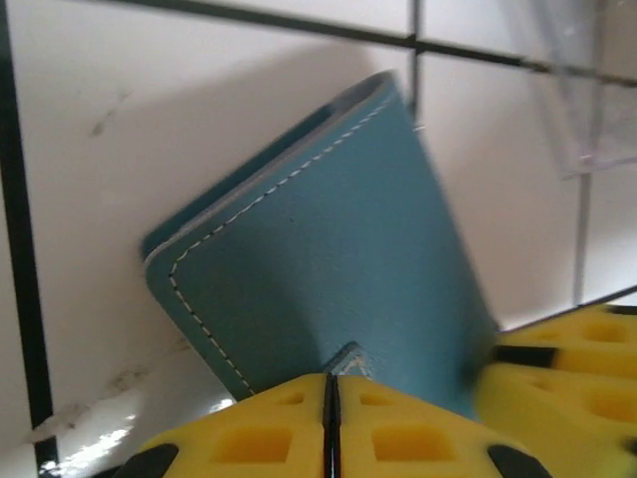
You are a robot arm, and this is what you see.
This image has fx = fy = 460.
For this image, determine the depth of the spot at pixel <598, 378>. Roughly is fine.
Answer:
Roughly 100 mm
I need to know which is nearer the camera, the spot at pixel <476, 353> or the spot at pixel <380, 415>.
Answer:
The spot at pixel <380, 415>
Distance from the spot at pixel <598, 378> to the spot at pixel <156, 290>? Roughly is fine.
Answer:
Roughly 96 mm
